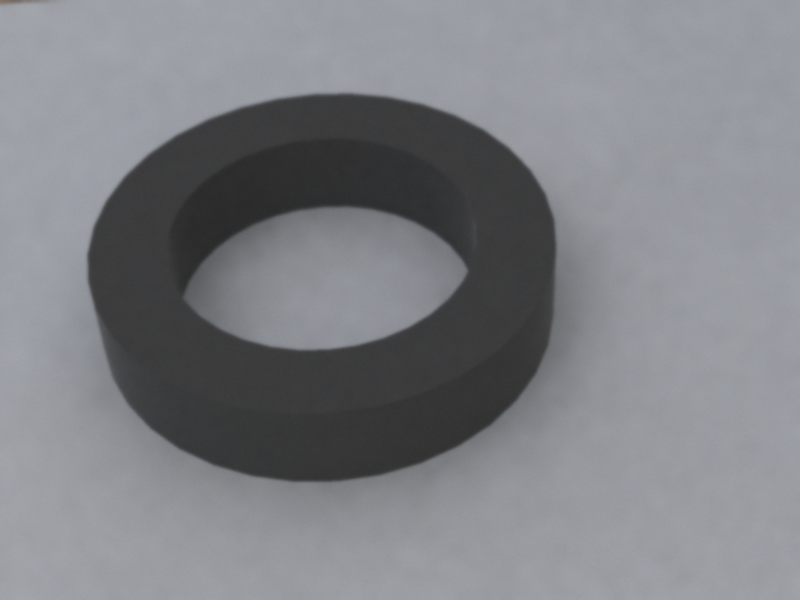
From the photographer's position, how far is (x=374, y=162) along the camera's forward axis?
1.382 ft

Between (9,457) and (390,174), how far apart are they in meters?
0.123

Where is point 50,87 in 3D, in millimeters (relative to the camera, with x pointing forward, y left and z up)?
(478, 105, 64)

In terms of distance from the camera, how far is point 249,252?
42.4cm

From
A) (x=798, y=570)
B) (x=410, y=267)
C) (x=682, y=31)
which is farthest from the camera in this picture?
(x=682, y=31)

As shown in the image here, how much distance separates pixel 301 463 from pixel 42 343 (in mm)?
83

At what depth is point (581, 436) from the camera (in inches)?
14.75

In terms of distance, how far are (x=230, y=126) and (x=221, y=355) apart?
0.273ft

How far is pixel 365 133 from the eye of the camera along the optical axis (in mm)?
419

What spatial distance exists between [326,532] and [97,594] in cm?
5.2

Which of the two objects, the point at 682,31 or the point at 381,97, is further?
the point at 682,31

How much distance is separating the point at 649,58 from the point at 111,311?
0.625ft

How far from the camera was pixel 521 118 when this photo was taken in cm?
45.9

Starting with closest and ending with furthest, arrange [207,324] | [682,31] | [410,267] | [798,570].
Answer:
[798,570]
[207,324]
[410,267]
[682,31]

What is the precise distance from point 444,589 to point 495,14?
0.215 m

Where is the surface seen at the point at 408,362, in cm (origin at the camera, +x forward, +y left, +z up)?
(36.1, -0.2, -1.4)

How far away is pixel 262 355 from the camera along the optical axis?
0.364 meters

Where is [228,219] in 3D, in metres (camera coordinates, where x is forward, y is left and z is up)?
(0.423, 0.045, 0.021)

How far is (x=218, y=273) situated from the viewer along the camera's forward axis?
41.8 centimetres

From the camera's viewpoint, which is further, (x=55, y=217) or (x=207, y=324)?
(x=55, y=217)

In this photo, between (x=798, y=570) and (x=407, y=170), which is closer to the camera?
(x=798, y=570)

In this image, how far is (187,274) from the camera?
0.414 meters

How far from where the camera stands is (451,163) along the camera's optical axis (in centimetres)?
40.9
